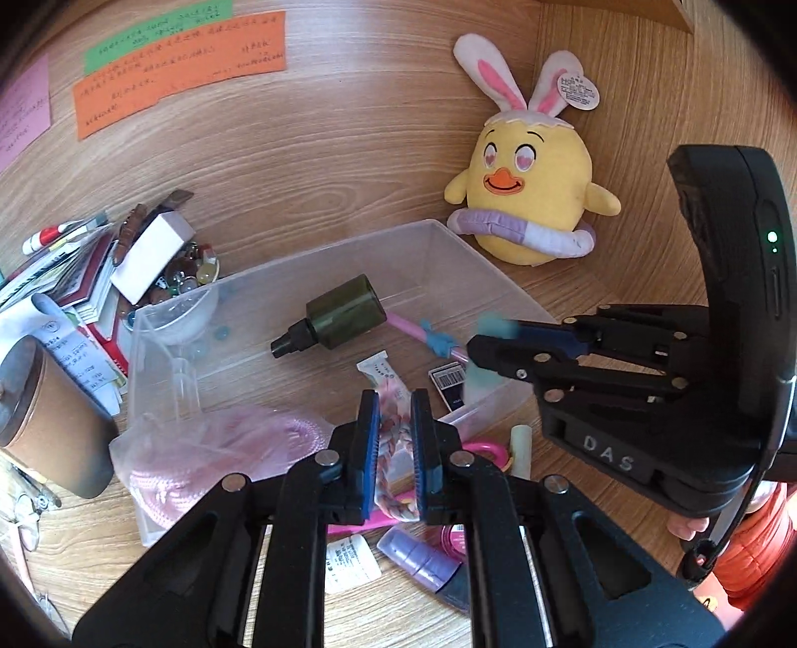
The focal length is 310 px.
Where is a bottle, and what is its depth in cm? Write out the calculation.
Pixel: (347, 311)
Opposite edges: (312, 300), (336, 346)
Span in the image = sqrt((336 - 312)**2 + (346 - 300)**2) = 52 px
Actual span ~ 4.0 cm
Distance = focal length * actual span / span in the image = 310 * 4.0 / 52 = 23.8 cm
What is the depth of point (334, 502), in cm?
6.6
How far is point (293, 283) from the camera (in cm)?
22.5
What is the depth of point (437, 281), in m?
0.28
